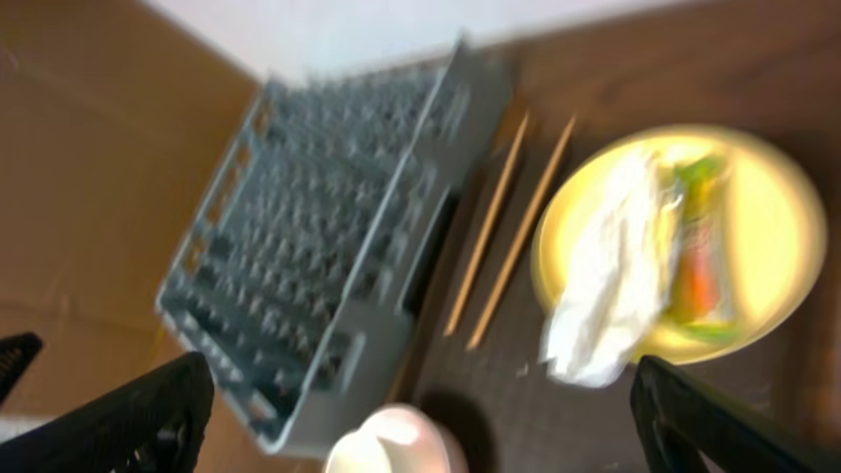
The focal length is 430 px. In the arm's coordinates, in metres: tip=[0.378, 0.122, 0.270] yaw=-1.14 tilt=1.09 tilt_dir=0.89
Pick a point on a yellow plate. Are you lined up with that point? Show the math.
Yellow plate: pixel (775, 218)
Going straight down, the gripper lands at: (686, 438)
Gap right in the picture ~ 0.089 m
Gap up in the picture ~ 0.131 m
Picture right, in the arm's axes = (cos(yaw), sin(yaw)) = (cos(-1.14), sin(-1.14)) = (0.418, -0.909)
Picture up, in the arm's axes = (-sin(yaw), cos(yaw)) = (0.909, 0.418)
Move = gap right * picture right + gap up * picture up = 0.089 * (0.418, -0.909) + 0.131 * (0.909, 0.418) = (0.156, -0.026) m
New position = tip + move = (0.378, 0.122) + (0.156, -0.026) = (0.534, 0.096) m
Distance to move = sqrt(0.156**2 + (-0.026)**2) = 0.158 m
Lined up (within 0.02 m)? 0.158 >= 0.02, so no
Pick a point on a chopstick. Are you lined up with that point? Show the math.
Chopstick: pixel (549, 171)
Going straight down, the gripper lands at: (686, 438)
Gap right in the picture ~ -0.056 m
Gap up in the picture ~ 0.237 m
Picture right, in the arm's axes = (cos(yaw), sin(yaw)) = (cos(-1.14), sin(-1.14)) = (0.418, -0.909)
Picture up, in the arm's axes = (-sin(yaw), cos(yaw)) = (0.909, 0.418)
Move = gap right * picture right + gap up * picture up = -0.056 * (0.418, -0.909) + 0.237 * (0.909, 0.418) = (0.192, 0.150) m
New position = tip + move = (0.378, 0.122) + (0.192, 0.150) = (0.570, 0.272) m
Distance to move = sqrt(0.192**2 + 0.150**2) = 0.244 m
Lined up (within 0.02 m)? 0.244 >= 0.02, so no
